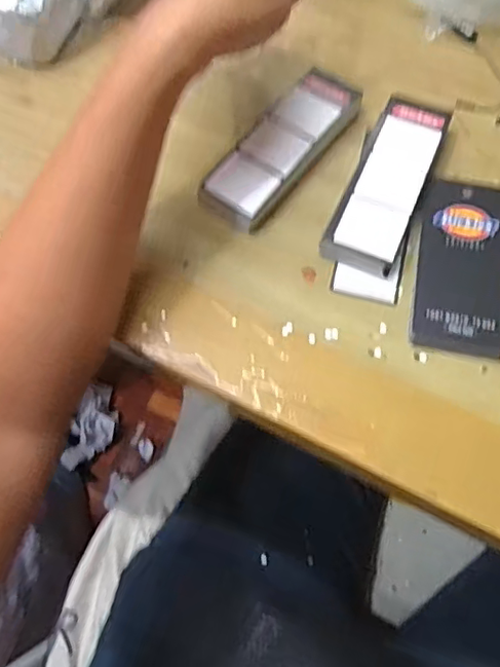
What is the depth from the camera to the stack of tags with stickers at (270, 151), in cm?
36.6
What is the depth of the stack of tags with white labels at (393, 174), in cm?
35.7
